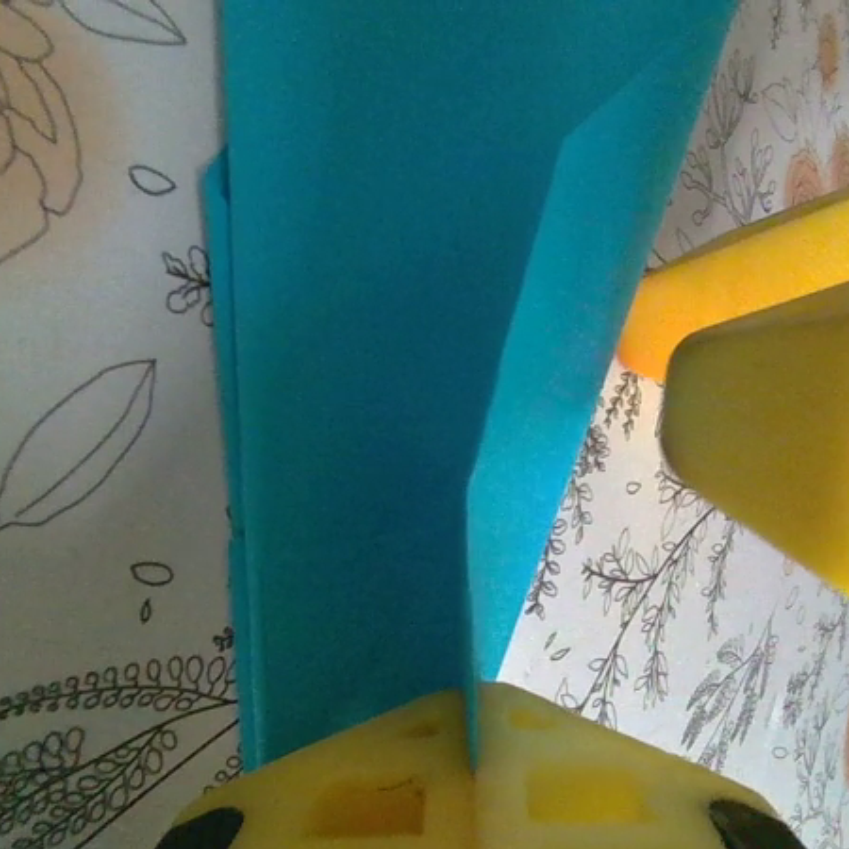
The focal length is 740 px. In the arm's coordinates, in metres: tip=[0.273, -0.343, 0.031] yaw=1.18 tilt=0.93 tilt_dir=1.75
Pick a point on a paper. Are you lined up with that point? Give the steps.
Paper: at (380, 359)
Going straight down, the gripper lands at: (397, 698)
Offset right in the image ≈ -0.016 m
Offset up in the image ≈ 0.045 m
Image right, in the arm's axes = (cos(yaw), sin(yaw)) = (cos(1.18), sin(1.18)) = (0.381, 0.925)
Image up, in the arm's axes = (-sin(yaw), cos(yaw)) = (-0.925, 0.381)
Move = offset right × image right + offset up × image up = -0.016 × (0.381, 0.925) + 0.045 × (-0.925, 0.381) = (-0.048, 0.002) m
Goal = tip + move = (0.273, -0.343) + (-0.048, 0.002) = (0.225, -0.341) m
Length of the move = √((-0.048)² + 0.002²) = 0.048 m
Lined up (within 0.02 m)? 0.048 ≥ 0.02, so no
